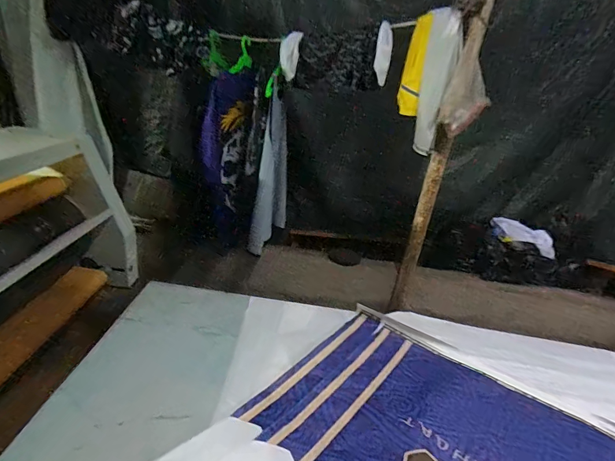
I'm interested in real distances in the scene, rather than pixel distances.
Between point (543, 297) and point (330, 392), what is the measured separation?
4.770 ft

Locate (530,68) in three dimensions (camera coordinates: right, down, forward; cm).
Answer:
(102.6, -74.9, 180.5)

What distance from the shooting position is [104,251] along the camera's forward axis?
4.173ft

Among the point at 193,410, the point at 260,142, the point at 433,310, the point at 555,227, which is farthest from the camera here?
the point at 555,227

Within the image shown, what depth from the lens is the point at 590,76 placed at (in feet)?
5.770

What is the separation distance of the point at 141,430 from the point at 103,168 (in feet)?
2.904

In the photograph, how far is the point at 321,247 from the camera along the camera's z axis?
1.763m

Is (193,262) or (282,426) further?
(193,262)

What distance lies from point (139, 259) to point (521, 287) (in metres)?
1.745

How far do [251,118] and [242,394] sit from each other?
994mm

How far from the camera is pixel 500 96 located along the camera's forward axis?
1.880 m

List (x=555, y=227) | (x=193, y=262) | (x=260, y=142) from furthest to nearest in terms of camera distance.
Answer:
(x=555, y=227), (x=193, y=262), (x=260, y=142)

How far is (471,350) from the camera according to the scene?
1.203 metres

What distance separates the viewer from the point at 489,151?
6.429 ft

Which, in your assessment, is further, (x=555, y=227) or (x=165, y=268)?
(x=555, y=227)

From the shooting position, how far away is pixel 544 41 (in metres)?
1.760

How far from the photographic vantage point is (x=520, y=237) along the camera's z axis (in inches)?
72.20

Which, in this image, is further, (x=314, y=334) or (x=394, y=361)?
(x=314, y=334)

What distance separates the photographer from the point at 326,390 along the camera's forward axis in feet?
3.106

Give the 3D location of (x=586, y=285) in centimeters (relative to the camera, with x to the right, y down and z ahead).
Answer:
(135.8, 26.9, 192.4)

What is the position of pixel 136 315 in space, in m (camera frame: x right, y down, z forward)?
(-0.507, 0.250, 1.087)

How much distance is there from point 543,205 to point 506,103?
541 millimetres

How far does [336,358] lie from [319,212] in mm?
791
